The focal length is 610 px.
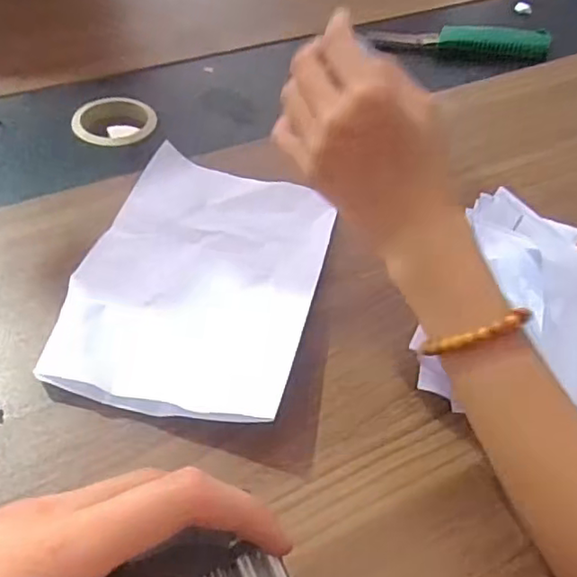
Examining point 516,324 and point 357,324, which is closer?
point 516,324

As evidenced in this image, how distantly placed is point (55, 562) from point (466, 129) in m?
0.516

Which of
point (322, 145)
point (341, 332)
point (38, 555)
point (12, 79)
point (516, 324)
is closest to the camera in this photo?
point (38, 555)

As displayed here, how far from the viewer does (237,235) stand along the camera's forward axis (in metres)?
0.437

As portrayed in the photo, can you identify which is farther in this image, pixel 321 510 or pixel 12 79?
pixel 12 79

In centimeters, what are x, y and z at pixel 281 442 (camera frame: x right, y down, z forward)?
(-0.4, 8.6, 34.2)

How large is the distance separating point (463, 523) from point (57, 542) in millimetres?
215

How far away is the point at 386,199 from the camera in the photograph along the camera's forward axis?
294mm

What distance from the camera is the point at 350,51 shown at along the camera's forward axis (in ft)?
1.004

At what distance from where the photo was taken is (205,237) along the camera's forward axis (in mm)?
431

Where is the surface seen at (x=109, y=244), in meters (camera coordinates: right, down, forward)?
(-0.118, -0.029, 0.406)

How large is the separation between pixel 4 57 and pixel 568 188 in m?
0.551

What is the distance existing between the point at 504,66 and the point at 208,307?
49.0 cm

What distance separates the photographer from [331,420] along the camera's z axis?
35.3 centimetres

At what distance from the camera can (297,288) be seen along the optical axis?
0.399m

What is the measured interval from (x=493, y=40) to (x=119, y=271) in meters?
0.523

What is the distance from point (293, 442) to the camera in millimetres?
343

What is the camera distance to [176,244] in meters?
0.421

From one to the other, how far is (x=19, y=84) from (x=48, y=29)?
0.112 meters

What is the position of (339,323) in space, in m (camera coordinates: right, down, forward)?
(0.033, 0.022, 0.396)

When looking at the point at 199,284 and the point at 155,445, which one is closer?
the point at 155,445

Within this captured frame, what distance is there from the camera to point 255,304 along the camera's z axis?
1.270ft

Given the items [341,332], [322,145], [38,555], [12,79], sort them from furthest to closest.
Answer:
1. [12,79]
2. [341,332]
3. [322,145]
4. [38,555]
